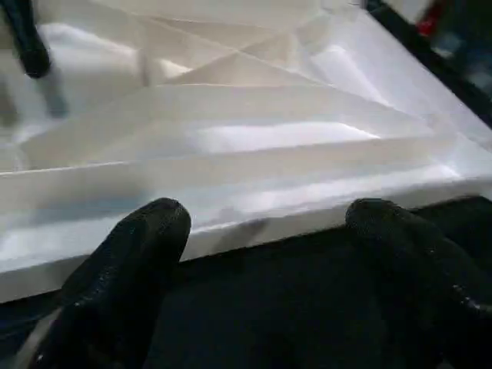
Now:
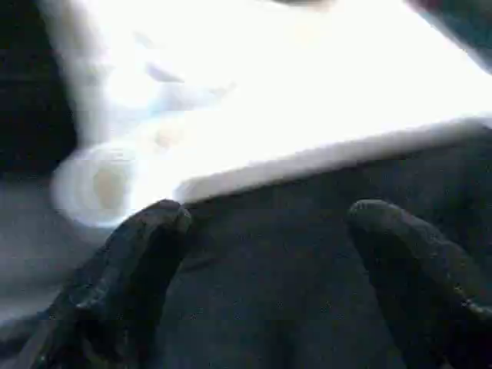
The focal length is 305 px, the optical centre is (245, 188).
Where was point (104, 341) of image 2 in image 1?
on the gripper
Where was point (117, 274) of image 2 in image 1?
on the gripper
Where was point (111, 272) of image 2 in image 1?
on the gripper
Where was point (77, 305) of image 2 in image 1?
on the gripper
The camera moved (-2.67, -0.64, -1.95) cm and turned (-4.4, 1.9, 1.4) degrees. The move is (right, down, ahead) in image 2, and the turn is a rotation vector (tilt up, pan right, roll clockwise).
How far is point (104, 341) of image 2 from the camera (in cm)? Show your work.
Match in image 1: it moves with the camera, so can't triangulate
Estimated depth ≈ 5.9 cm
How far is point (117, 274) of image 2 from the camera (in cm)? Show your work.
Match in image 1: it moves with the camera, so can't triangulate
Estimated depth ≈ 6.2 cm
